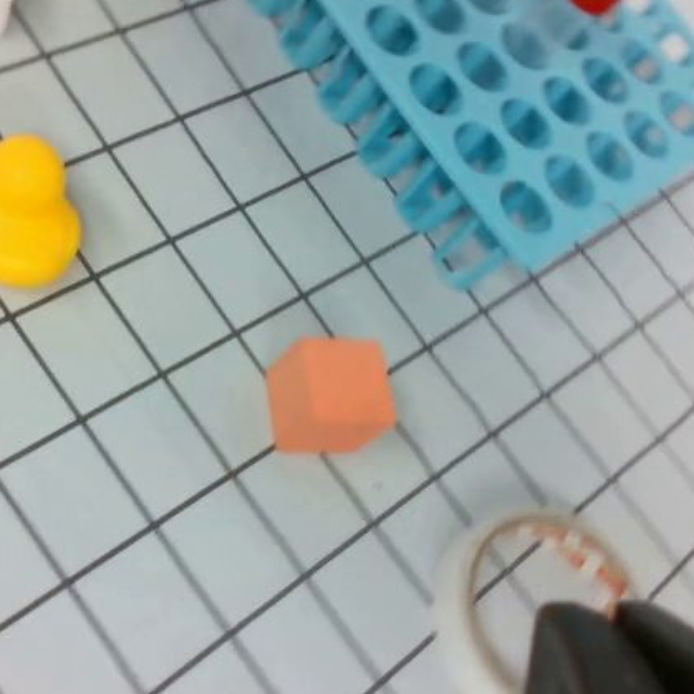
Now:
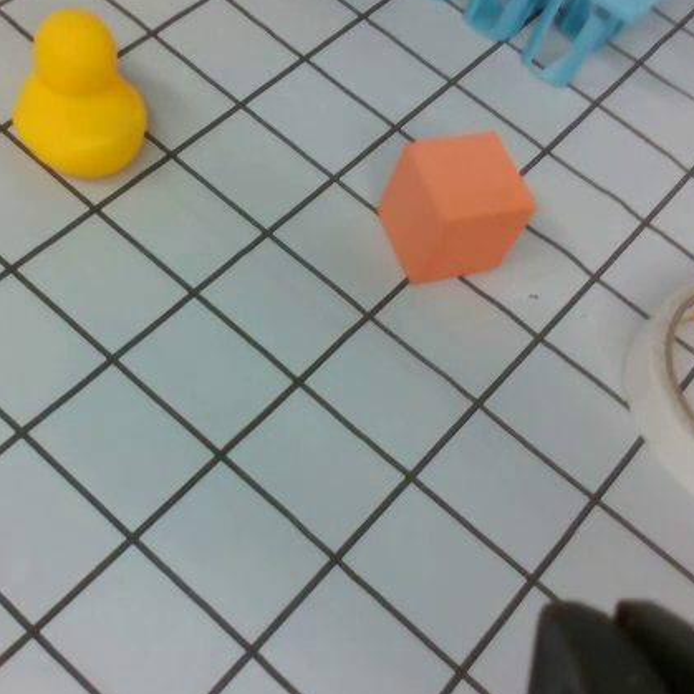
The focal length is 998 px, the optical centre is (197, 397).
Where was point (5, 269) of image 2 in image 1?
out of view
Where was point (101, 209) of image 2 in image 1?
[16, 318]
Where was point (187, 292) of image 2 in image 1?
[76, 418]
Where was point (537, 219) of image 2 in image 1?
[401, 413]
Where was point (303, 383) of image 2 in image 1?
[158, 527]
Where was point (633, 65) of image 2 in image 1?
[527, 279]
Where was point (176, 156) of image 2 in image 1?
[98, 279]
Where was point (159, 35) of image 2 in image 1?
[114, 151]
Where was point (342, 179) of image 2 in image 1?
[242, 335]
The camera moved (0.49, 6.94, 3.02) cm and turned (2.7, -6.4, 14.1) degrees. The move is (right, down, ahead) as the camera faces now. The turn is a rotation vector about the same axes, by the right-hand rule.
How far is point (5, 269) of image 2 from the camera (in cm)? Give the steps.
In image 1: out of view, so can't triangulate
Depth by eye ≈ 35.0 cm
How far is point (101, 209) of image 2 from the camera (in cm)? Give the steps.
In image 1: (16, 318)
Lens distortion: small
With the camera's turn undone = (16, 318) rotated by (-2.7, 6.4, -14.1) degrees = (121, 398)
Shift in y = 398 - 209 = 189 px
Pixels from centre = 398 - 397 = 1 px
Depth = (focal length · move down - pixels from centre · move ahead) / shift = (998 · 6.94 - 1 · 3.02) / 189 = (6926.12 - 3.02) / 189 = 6923.1 / 189 = 36.6 cm
